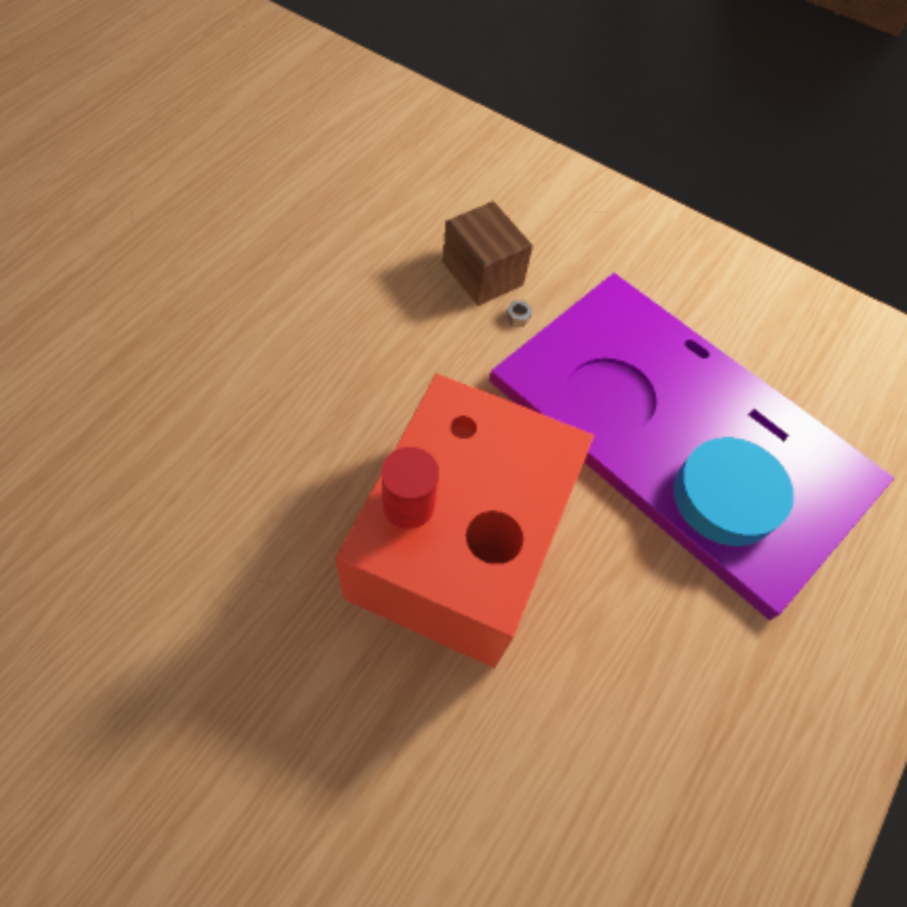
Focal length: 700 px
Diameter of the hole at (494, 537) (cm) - 2 cm
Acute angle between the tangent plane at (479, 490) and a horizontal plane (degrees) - 0 deg
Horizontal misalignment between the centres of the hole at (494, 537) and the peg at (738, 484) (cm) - 13 cm
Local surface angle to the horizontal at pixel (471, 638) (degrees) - 90 deg
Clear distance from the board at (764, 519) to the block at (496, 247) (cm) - 3 cm
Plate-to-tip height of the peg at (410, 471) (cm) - 3 cm
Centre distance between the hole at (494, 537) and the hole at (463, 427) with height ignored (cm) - 5 cm
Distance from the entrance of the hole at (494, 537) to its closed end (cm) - 4 cm
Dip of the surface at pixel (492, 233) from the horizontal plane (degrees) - 0 deg
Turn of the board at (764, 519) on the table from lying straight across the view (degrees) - 45 deg
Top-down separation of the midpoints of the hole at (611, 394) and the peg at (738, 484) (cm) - 8 cm
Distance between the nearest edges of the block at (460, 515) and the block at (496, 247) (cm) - 9 cm
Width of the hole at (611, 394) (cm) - 5 cm
